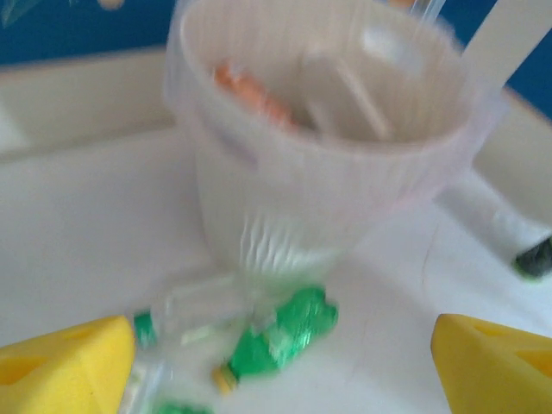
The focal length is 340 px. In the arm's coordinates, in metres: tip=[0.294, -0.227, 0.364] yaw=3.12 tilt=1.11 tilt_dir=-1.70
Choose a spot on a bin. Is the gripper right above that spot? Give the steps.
Bin: pixel (328, 198)
Going straight down, the gripper lands: below the image
Error right in the image ≈ 0.055 m
Error up in the image ≈ 0.129 m
Image right, in the arm's axes = (cos(yaw), sin(yaw)) = (cos(3.12), sin(3.12)) = (-1.000, 0.022)
Image up, in the arm's axes = (-sin(yaw), cos(yaw)) = (-0.022, -1.000)
Move = error right × image right + error up × image up = 0.055 × (-1.000, 0.022) + 0.129 × (-0.022, -1.000) = (-0.058, -0.128) m
Goal = tip + move = (0.294, -0.227) + (-0.058, -0.128) = (0.236, -0.355) m
Distance to move = √((-0.058)² + (-0.128)²) = 0.141 m
Lined up (within 0.02 m)? 0.141 ≥ 0.02, so no
